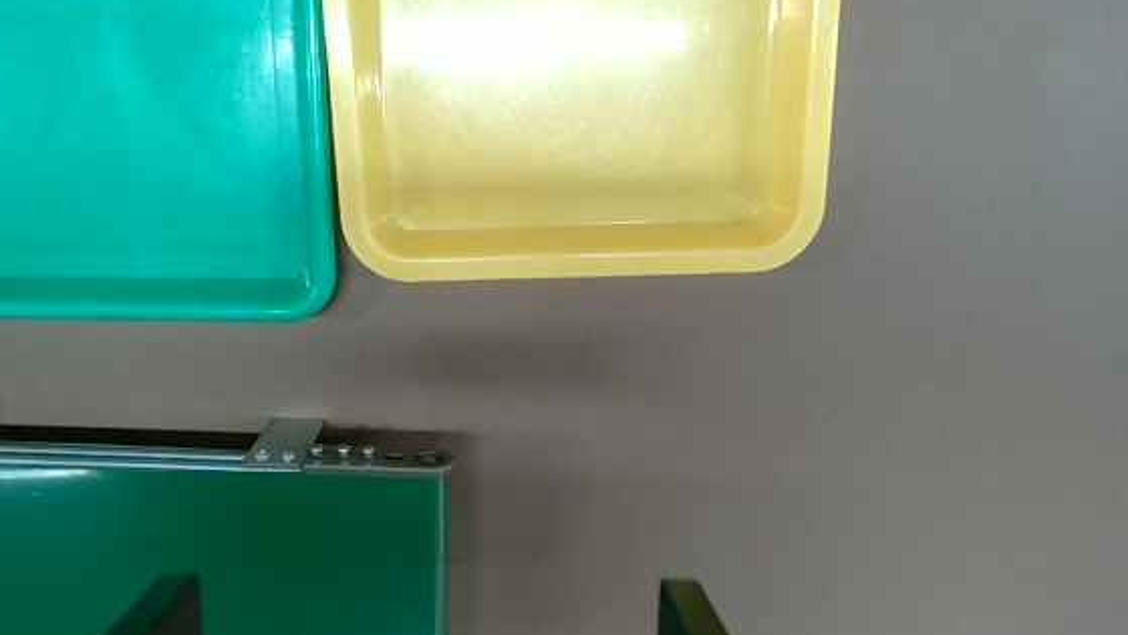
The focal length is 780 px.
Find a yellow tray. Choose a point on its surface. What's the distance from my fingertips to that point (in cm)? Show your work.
Where the fingertips would meet: at (437, 598), depth ≈ 16.4 cm
Yellow tray: at (585, 19), depth ≈ 42.6 cm
Ahead = object depth − fingertip depth = 42.6 − 16.4 = 26.2 cm
Right of the fingertips ≈ 6.4 cm
Down from the fingertips ≈ -22.1 cm
Total distance = √(ahead² + right² + down²) = √(26.2² + 6.4² + (-22.1)²) = 34.9 cm
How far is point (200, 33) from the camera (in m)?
0.433
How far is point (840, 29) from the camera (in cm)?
42.5
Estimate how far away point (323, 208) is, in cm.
43.5
